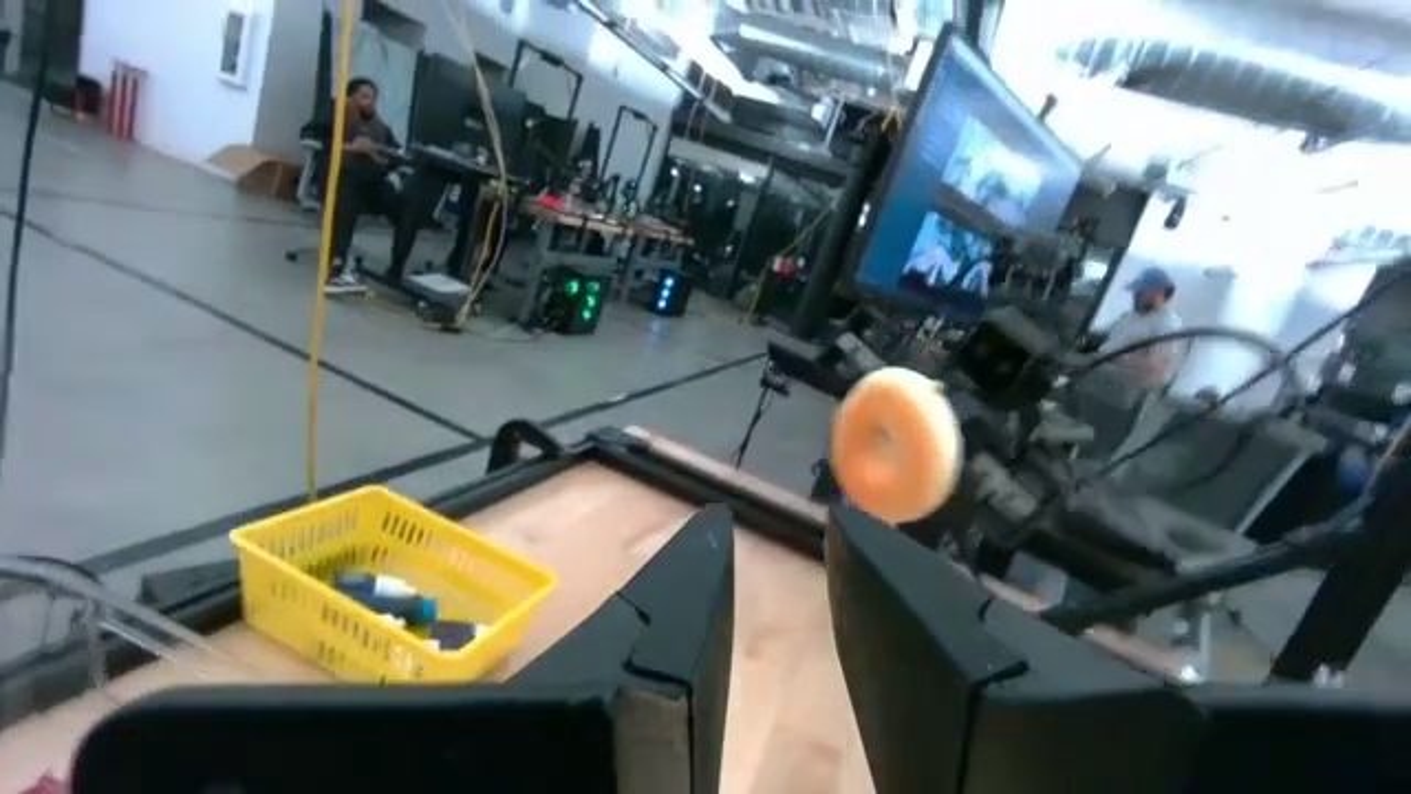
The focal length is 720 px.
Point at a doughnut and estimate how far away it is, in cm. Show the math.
Position in the image: (894, 440)
Opposite edges: (830, 444), (960, 444)
Size in pixels = 960 - 830 = 130 px
True size ≈ 7.4 cm
Depth = focal length × true size / size in pixels = 720 × 7.4 / 130 = 41.0 cm
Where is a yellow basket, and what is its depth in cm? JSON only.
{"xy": [364, 530], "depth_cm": 47.9}
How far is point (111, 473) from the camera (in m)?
1.85
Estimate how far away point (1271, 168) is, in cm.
436.1
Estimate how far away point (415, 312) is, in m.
4.22
